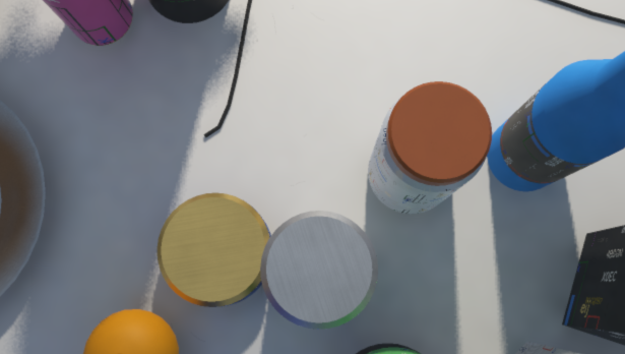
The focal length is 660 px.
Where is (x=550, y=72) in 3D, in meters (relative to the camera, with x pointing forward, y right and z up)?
(0.542, 0.196, 0.086)

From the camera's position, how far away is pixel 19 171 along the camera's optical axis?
20.45 inches

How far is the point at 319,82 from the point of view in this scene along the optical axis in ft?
1.782

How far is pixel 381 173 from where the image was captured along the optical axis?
44.6 cm

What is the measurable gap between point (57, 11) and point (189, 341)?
266mm

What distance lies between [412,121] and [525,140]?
0.093 m

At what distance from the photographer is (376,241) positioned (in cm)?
52.0

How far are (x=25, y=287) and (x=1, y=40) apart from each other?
0.207m

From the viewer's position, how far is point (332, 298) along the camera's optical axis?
0.405 meters

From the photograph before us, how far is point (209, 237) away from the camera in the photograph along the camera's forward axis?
487 mm

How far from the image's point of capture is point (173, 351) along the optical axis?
46.9 centimetres

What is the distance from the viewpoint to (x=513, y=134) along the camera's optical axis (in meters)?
0.457

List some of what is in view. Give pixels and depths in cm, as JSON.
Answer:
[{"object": "can", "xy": [319, 270], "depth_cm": 40.8}, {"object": "bottle", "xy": [594, 108], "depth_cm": 36.0}, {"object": "jar", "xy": [429, 146], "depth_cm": 39.0}]

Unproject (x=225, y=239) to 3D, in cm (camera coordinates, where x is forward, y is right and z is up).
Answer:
(48.7, -6.5, -4.6)
